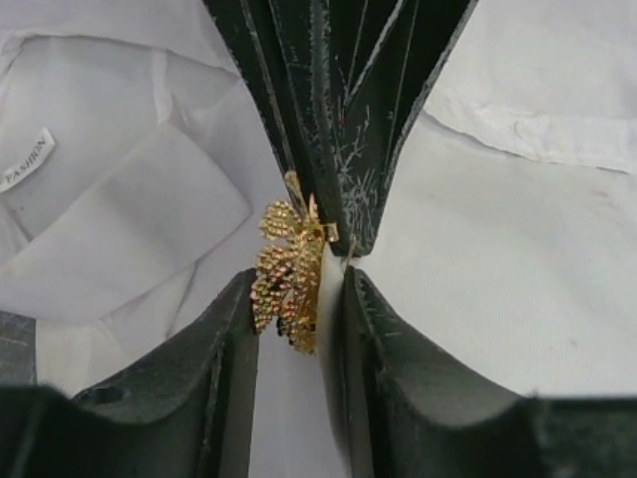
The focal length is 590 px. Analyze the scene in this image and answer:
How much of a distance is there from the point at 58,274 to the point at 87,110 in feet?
0.332

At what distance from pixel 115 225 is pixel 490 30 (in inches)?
8.03

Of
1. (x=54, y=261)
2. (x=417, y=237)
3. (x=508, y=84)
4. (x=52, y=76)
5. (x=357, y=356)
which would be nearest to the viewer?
(x=357, y=356)

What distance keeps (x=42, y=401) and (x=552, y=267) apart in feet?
0.800

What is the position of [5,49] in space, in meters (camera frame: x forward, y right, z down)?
(0.312, -0.173, -0.104)

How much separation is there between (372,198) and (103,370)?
0.166 m

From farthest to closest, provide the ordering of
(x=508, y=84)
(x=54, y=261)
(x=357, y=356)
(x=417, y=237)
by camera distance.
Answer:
(x=508, y=84) > (x=417, y=237) > (x=54, y=261) > (x=357, y=356)

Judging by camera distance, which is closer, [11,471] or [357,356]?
[11,471]

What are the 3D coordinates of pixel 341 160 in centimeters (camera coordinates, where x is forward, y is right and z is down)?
(12.9, 0.5, -1.8)

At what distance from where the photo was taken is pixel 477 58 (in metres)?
0.285

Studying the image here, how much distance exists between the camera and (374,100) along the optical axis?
5.41 inches

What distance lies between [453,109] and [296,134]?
0.169m

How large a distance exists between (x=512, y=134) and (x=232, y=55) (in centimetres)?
18.2

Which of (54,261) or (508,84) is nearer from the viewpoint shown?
(54,261)

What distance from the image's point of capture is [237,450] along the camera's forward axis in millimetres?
103

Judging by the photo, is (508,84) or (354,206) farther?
(508,84)

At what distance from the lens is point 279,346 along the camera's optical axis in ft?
0.818

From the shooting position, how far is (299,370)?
0.246 metres

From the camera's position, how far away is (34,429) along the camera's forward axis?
0.116 feet

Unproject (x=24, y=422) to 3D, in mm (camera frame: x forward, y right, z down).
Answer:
(34, -17, 11)

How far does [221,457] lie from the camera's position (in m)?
0.085

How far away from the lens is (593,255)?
251 mm

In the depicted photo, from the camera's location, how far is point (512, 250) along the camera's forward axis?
0.254 meters
